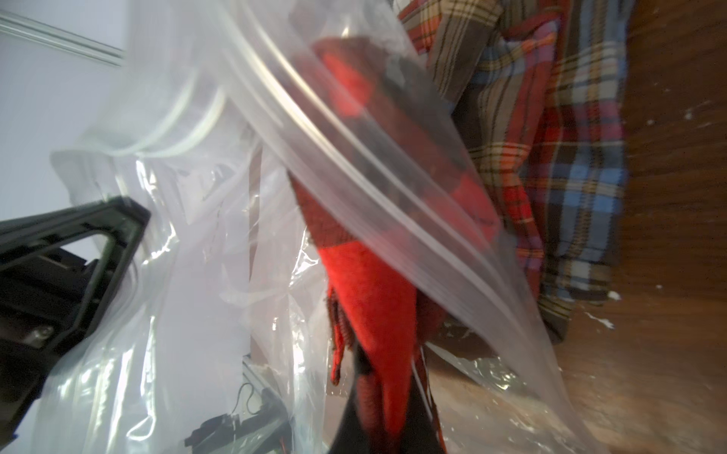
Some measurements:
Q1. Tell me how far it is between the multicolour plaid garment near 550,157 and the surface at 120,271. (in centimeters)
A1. roughly 26.2 centimeters

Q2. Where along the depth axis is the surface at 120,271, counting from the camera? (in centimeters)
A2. 14.7 centimeters from the camera.

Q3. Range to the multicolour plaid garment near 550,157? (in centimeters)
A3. The depth is 15.4 centimeters.

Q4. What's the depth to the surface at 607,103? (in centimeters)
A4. Maybe 13.5 centimeters.

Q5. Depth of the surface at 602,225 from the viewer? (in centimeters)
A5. Looks like 13.9 centimeters.

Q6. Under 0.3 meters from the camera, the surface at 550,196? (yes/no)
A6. Yes.

